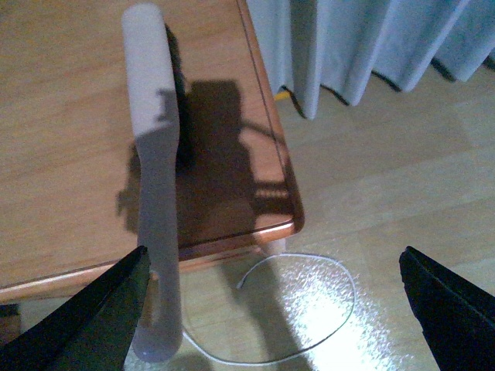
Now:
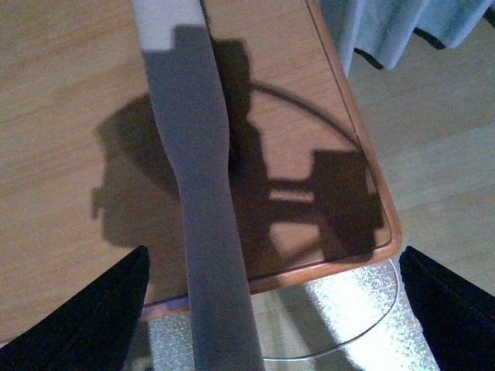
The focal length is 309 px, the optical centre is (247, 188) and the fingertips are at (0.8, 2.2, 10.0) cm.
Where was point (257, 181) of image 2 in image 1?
[203, 174]
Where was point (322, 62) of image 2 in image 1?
[257, 93]
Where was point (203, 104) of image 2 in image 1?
[163, 118]
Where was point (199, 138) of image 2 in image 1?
[157, 139]
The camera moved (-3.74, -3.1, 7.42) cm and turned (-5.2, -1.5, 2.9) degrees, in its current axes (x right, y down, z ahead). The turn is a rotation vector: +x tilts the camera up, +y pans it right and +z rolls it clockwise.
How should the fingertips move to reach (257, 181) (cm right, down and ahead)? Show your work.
In image 1: (203, 174)
Lens distortion: small
Without the rotation = (203, 174) rotated by (5.2, 1.5, -2.9) degrees = (210, 148)
Parallax in x = 210 - 257 = -47 px
Pixels from centre = 210 - 247 = -37 px
Depth = (focal length · move right - pixels from centre · move ahead) / parallax = (309 · (-3.74) - (-37) · 7.42) / (-47) = (-1155.66 - (-274.54)) / (-47) = -881.12 / (-47) = 18.7 cm
Right of the camera = (x - centre x) · depth / focal length = (257 - 247) · 18.7 / 309 = 0.6 cm
Down from the camera = (y - centre y) · depth / focal length = (181 - 188) · 18.7 / 309 = -0.4 cm
From the fingertips = (right, down, depth) - fingertips = (0.6, -0.4, 18.7) - (0.8, 2.2, 10.0) = (-0.2, -2.6, 8.7) cm
Would the fingertips close on that exact spot? no
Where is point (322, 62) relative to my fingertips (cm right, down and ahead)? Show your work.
In image 1: (257, 93)
Lens distortion: small
Without the rotation = (257, 93) rotated by (5.2, 1.5, -2.9) degrees = (260, 61)
Parallax in x = 260 - 322 = -62 px
Pixels from centre = 260 - 247 = 13 px
Depth = (focal length · move right - pixels from centre · move ahead) / parallax = (309 · (-3.74) - 13 · 7.42) / (-62) = (-1155.66 - 96.46) / (-62) = -1252.12 / (-62) = 20.2 cm
Right of the camera = (x - centre x) · depth / focal length = (322 - 247) · 20.2 / 309 = 4.9 cm
Down from the camera = (y - centre y) · depth / focal length = (62 - 188) · 20.2 / 309 = -8.2 cm
From the fingertips = (right, down, depth) - fingertips = (4.9, -8.2, 20.2) - (0.8, 2.2, 10.0) = (4.1, -10.4, 10.2) cm
Would the fingertips close on that exact spot? no
